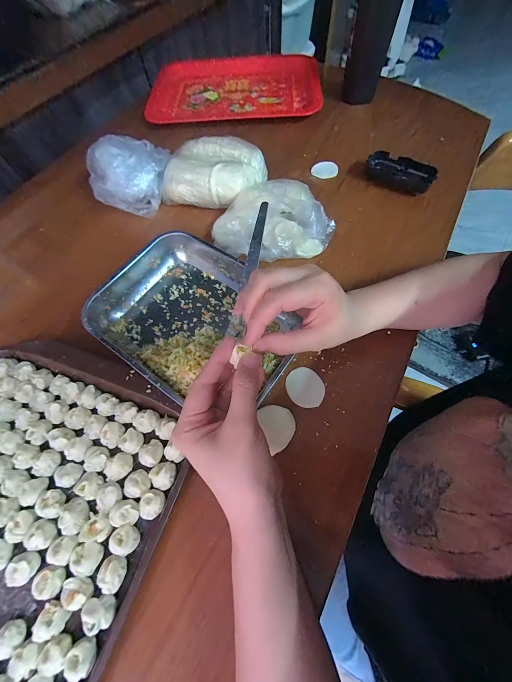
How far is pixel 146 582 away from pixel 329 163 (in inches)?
25.44

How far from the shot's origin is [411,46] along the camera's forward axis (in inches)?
25.56

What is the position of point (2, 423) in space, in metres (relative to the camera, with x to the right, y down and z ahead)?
(-0.292, 0.095, 0.310)

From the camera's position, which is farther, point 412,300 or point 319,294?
point 412,300

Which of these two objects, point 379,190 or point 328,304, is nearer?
point 328,304

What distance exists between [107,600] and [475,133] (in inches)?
33.95

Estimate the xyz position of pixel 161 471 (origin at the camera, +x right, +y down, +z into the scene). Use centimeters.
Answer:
(-9.6, 13.1, 27.1)

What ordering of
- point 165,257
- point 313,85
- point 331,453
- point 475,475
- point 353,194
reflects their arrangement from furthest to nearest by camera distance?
point 313,85 → point 353,194 → point 165,257 → point 331,453 → point 475,475

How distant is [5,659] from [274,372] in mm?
340

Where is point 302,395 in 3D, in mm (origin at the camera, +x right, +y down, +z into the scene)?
(55, 64, 317)

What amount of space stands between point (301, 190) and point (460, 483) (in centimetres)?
40.2

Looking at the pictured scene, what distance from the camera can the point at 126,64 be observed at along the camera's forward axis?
0.683 meters

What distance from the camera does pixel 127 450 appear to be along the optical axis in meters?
0.288

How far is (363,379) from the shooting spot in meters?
0.324

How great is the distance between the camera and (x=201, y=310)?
373 millimetres

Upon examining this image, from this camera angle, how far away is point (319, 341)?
23.9 centimetres

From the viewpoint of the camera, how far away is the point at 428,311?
0.993 ft

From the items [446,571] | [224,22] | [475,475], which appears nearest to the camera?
[446,571]

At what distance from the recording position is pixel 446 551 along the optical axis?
203 mm

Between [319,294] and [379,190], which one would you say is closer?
[319,294]

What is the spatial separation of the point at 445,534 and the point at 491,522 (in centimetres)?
3.5

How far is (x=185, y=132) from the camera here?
1.923 feet

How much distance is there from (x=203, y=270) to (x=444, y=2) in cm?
76.3
